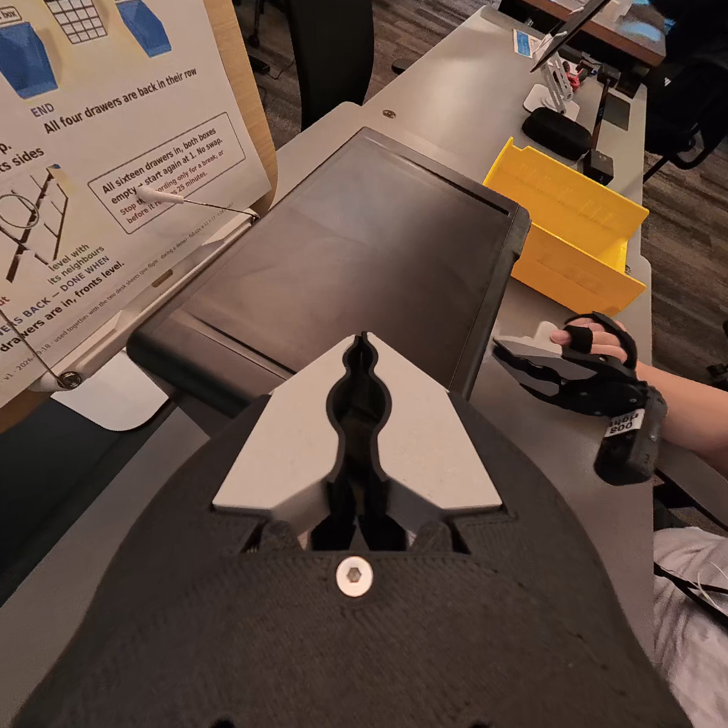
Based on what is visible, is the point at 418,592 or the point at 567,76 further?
the point at 567,76

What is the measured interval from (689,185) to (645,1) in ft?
5.635

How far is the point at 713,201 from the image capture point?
8.259 ft

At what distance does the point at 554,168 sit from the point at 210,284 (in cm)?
65.7

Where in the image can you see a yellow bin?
[571,236]

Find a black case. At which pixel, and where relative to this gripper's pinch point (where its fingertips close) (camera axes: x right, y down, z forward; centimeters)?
(555, 132), offset (51.8, -61.2, 67.2)

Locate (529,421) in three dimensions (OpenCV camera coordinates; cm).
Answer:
(22.7, 7.9, 41.9)

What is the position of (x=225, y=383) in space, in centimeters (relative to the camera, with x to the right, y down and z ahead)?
(-6.3, 0.9, 13.9)

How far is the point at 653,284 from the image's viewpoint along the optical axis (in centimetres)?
184.7

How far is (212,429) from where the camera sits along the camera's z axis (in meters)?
0.215

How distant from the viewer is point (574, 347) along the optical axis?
0.326 meters

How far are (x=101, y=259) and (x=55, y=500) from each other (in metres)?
0.230

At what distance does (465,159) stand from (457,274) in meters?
0.707

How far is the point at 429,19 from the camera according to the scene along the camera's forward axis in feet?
9.762

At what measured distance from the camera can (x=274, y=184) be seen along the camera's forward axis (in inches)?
12.44

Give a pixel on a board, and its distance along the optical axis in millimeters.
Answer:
[118, 138], 191 millimeters

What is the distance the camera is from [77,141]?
175 mm

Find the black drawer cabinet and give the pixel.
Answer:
[354, 244]

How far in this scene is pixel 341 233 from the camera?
0.643 ft

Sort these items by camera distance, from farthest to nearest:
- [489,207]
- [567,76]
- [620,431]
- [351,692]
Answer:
[567,76], [620,431], [489,207], [351,692]

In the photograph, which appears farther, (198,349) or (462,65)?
(462,65)
